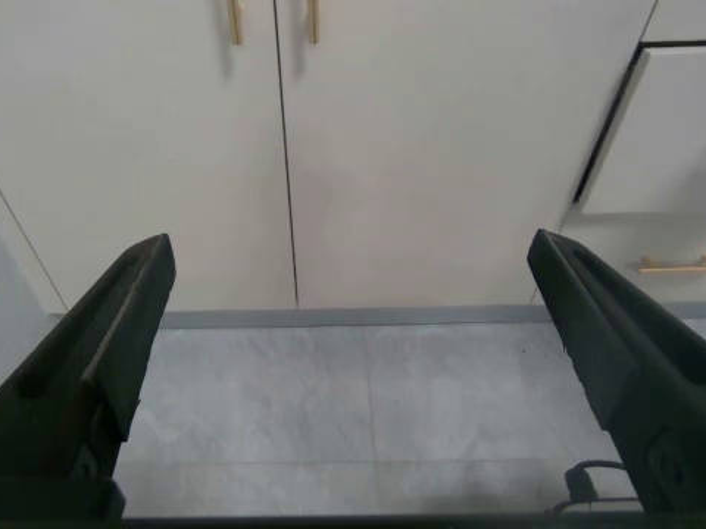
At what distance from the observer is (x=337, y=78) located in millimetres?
567

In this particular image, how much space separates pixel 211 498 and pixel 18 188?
543mm

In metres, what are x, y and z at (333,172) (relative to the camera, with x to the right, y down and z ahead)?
(-0.028, -0.127, 0.660)

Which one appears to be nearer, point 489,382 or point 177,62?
point 177,62

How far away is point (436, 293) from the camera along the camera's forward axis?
859 millimetres

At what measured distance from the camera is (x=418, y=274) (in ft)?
2.695

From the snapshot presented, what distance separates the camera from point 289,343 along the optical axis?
94.4 cm

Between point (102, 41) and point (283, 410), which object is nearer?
point (102, 41)

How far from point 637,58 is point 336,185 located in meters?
0.399

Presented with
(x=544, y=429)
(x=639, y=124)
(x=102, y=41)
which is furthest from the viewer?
(x=544, y=429)

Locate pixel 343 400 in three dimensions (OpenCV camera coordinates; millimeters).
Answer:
(-18, 246, 863)

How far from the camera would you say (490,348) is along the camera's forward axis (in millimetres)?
945

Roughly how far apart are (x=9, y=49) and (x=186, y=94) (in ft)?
0.643

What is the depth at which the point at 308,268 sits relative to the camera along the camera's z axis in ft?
2.594

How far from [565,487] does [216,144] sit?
741mm

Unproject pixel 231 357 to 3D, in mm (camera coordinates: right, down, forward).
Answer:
(-237, 182, 916)

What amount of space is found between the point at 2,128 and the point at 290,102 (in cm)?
36.6

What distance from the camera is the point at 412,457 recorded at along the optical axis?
2.597ft

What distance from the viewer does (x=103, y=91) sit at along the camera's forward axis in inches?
21.59

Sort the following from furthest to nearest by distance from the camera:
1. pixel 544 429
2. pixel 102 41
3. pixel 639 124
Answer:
1. pixel 544 429
2. pixel 639 124
3. pixel 102 41

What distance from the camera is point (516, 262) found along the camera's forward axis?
2.683 ft

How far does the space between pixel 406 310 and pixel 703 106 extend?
0.557 m

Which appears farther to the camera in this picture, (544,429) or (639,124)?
(544,429)
